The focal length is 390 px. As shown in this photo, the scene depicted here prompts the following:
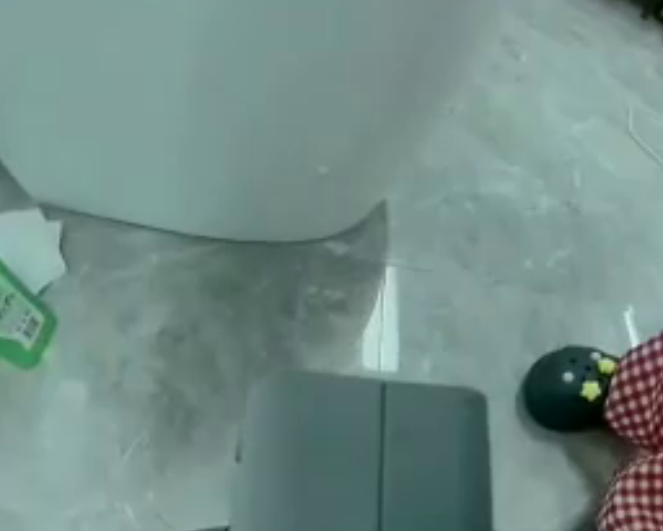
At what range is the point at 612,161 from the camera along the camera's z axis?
82.0 centimetres

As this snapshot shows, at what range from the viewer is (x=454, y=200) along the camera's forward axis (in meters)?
0.651

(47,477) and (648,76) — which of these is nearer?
(47,477)

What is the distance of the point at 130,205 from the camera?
501 millimetres

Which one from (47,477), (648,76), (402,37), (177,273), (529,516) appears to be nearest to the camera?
(402,37)

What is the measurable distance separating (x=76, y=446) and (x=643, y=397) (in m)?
0.668

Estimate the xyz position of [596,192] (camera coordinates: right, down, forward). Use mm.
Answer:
(555, -170, 737)

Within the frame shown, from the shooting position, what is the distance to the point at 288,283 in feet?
1.708

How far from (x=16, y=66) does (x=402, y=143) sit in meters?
0.423

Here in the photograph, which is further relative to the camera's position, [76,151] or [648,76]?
[648,76]

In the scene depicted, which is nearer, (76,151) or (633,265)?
(76,151)

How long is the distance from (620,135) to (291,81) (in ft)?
3.281

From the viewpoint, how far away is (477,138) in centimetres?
76.5

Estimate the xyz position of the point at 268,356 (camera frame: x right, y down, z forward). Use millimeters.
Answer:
(-78, 109, 461)

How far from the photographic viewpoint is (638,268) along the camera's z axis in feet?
2.084

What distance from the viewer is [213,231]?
1.714 ft

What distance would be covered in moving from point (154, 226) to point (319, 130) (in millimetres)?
289

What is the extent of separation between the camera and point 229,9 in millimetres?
280

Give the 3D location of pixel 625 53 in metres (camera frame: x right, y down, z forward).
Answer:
(1.201, -0.935, 1.342)

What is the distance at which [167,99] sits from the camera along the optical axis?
1.170 feet

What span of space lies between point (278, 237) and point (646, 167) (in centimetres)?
95.4

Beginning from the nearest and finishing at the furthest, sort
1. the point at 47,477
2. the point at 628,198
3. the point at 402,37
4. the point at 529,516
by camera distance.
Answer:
1. the point at 402,37
2. the point at 47,477
3. the point at 529,516
4. the point at 628,198

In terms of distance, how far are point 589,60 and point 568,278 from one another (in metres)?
1.062
